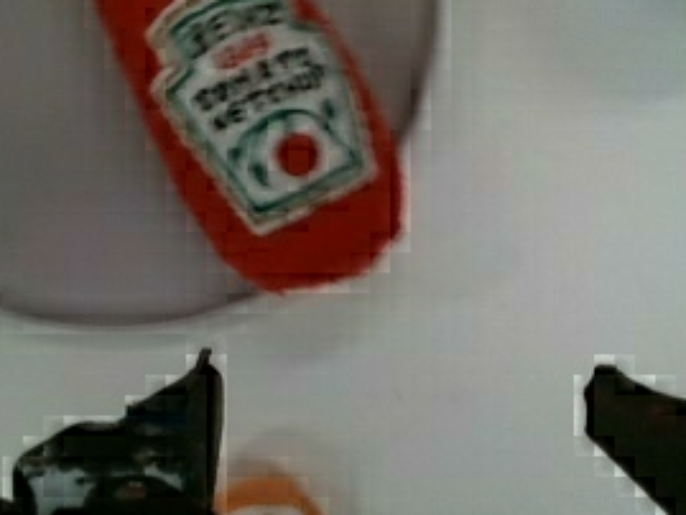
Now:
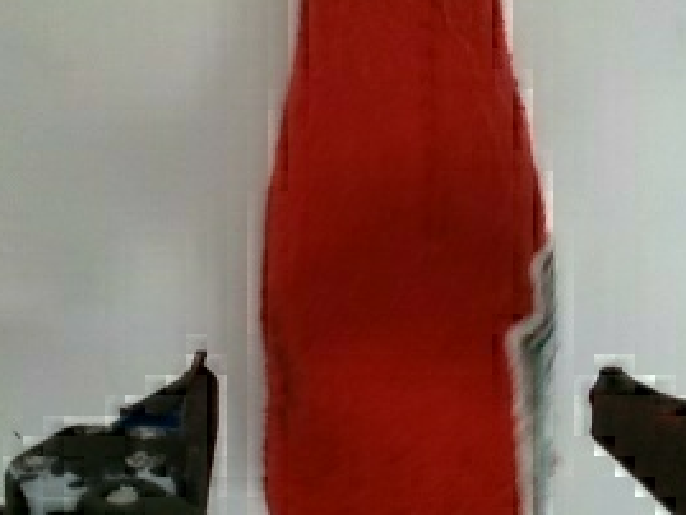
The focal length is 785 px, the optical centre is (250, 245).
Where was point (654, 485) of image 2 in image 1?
on the gripper
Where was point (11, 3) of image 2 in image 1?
out of view
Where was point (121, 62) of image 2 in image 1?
out of view
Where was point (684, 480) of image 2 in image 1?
on the gripper
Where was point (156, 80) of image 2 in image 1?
out of view
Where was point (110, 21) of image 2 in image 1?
out of view
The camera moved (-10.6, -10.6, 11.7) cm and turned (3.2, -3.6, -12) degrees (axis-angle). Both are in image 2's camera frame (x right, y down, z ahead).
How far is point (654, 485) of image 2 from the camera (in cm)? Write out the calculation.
Same point in image 1: it moves with the camera, so can't triangulate
Depth by eye ≈ 14.9 cm
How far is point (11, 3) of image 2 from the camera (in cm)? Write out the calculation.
Same point in image 1: out of view, so can't triangulate
Depth by eye ≈ 21.5 cm
